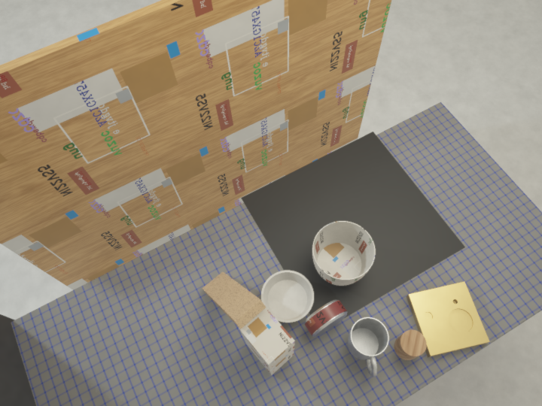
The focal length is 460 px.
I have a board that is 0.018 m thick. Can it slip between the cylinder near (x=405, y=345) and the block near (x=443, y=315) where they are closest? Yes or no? No.
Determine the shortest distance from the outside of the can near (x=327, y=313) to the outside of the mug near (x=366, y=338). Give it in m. 0.025 m.
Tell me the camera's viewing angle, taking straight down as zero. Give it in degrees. 26°.
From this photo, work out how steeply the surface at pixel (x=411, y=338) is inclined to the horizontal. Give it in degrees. 0°.
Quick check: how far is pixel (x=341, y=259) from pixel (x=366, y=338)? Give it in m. 0.173 m.
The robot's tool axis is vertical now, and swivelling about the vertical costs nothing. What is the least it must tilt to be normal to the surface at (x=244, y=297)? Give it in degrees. 52°.
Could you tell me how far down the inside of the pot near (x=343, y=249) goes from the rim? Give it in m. 0.088 m.
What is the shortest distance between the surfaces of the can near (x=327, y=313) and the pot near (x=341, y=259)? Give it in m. 0.032 m.
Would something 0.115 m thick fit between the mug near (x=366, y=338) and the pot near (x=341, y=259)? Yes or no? No.
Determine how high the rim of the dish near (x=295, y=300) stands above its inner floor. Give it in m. 0.027 m.
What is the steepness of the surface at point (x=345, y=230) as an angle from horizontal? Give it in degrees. 83°.
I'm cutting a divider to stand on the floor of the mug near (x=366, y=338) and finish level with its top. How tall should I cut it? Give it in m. 0.081 m.
